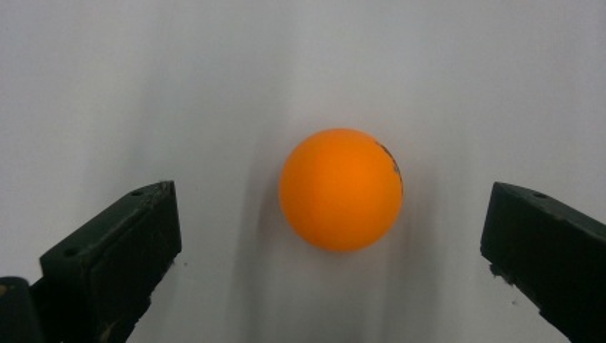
Depth check: is the point at (358, 275) in front of the point at (576, 322) from the camera's point of view?

no

does the camera sit more than 0.076 meters from the point at (19, 109)

yes

Say which is nearer to the lens: the point at (169, 216) or the point at (290, 246). Answer in a sentence.

Between the point at (169, 216) and the point at (290, 246), the lens is nearest to the point at (169, 216).

Depth estimate for the point at (299, 126), please. A rough figure will do. Answer in a sentence.

The picture puts the point at (299, 126) at a depth of 0.13 meters.

Are the camera and the point at (256, 82) less than 0.29 meters apart?

yes

